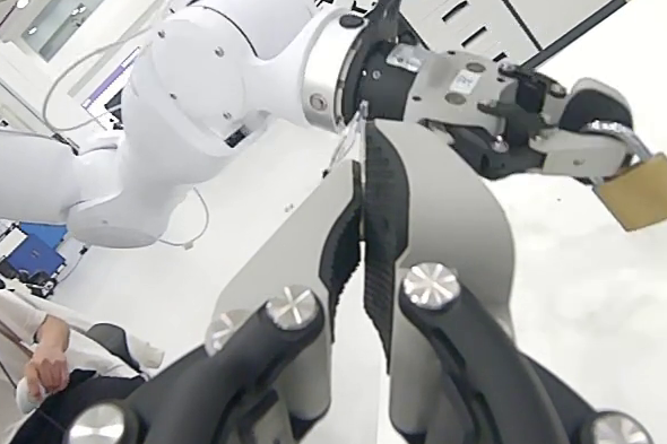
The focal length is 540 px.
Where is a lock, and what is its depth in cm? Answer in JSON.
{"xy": [648, 193], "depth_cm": 33.0}
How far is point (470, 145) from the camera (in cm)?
28.6
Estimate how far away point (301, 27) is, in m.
0.347
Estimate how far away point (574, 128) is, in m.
0.311
